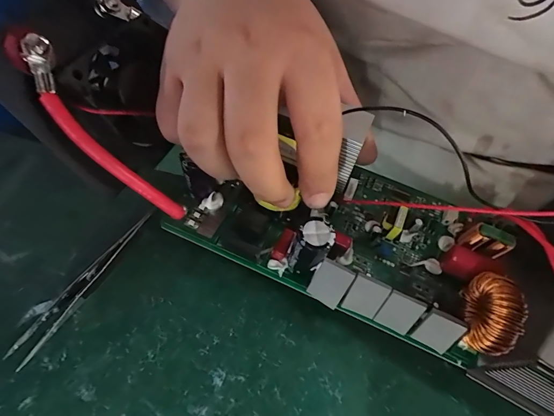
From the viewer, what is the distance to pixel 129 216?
0.715ft

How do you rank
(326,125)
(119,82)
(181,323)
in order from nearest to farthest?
1. (326,125)
2. (119,82)
3. (181,323)

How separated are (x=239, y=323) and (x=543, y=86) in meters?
0.211

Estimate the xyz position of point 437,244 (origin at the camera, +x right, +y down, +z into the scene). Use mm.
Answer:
(97, 22, 210)

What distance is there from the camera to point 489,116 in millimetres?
209

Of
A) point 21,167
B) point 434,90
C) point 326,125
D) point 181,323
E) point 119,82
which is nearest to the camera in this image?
point 326,125

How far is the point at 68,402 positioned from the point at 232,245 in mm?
111

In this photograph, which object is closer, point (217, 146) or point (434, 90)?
point (217, 146)

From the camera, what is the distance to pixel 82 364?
181 millimetres

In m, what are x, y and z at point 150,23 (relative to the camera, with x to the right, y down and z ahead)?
(-0.067, -0.098, 0.185)

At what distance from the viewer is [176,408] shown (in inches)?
6.84

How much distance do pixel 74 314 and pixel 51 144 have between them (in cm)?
9.2

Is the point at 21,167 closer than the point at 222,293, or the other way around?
the point at 222,293

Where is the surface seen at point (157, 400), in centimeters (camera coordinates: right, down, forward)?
(-6.0, 9.7, 17.5)

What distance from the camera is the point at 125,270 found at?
0.667 ft

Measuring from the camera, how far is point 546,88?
189 millimetres

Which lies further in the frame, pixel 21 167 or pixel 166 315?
pixel 21 167

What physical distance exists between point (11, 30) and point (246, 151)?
113 mm

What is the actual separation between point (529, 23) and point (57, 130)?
9.20 inches

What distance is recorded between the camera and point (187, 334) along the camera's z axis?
0.191 metres

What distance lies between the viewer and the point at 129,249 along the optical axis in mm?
205

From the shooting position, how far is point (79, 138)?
0.162 metres

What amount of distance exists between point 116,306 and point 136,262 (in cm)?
2.6
